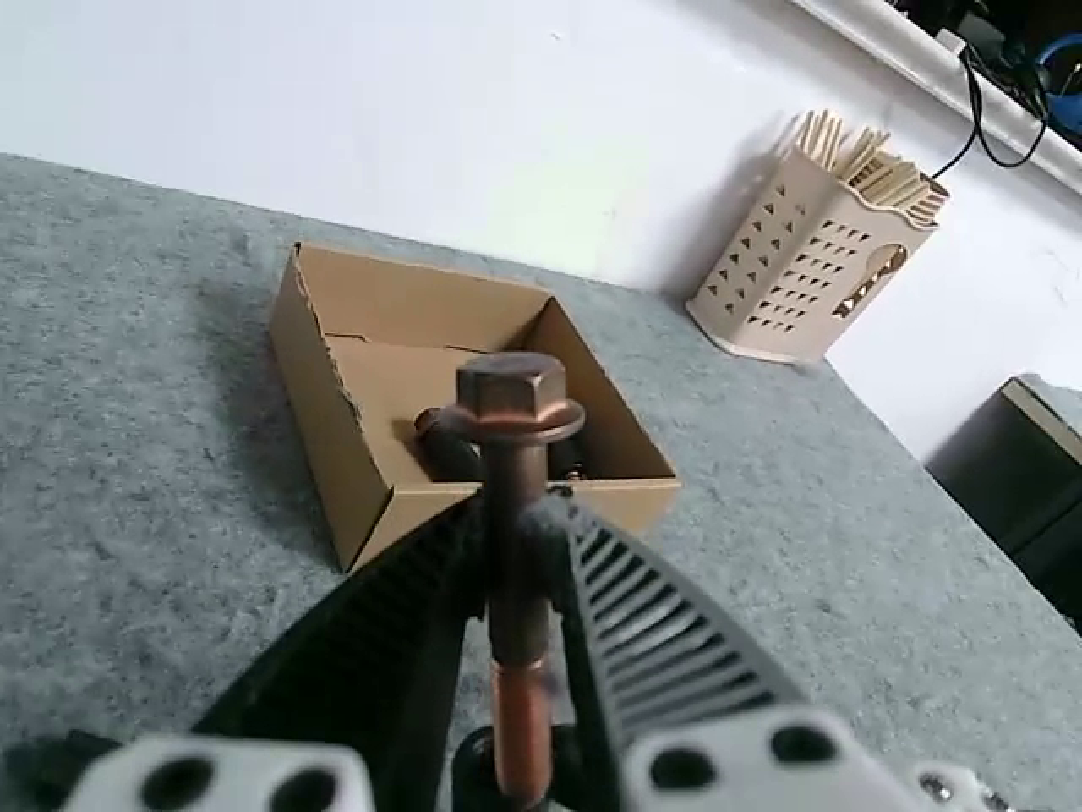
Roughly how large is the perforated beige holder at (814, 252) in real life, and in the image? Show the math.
Real size ≈ 14.7 cm
Edge pixels: (752, 355), (859, 195)
Size in the image = √((859 - 752)² + (355 - 195)²) = 192 px
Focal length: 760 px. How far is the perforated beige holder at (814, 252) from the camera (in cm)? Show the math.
Depth = focal length · real size / size in the image = 760 · 14.7 / 192 = 58.2 cm
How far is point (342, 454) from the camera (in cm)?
29.0
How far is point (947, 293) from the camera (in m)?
0.800
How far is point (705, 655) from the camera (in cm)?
9.0
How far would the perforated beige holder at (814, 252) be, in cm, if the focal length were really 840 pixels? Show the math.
Depth = focal length · real size / size in the image = 840 · 14.7 / 192 = 64.3 cm
